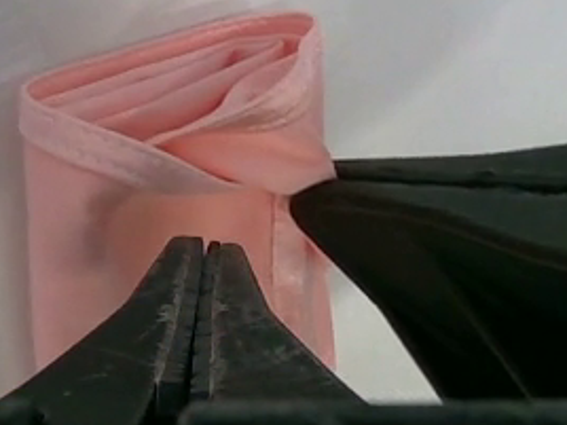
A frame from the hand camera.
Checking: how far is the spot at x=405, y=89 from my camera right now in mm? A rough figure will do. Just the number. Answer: 248
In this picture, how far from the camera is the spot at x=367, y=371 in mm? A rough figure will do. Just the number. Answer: 279
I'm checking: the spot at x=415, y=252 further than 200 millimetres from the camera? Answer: no
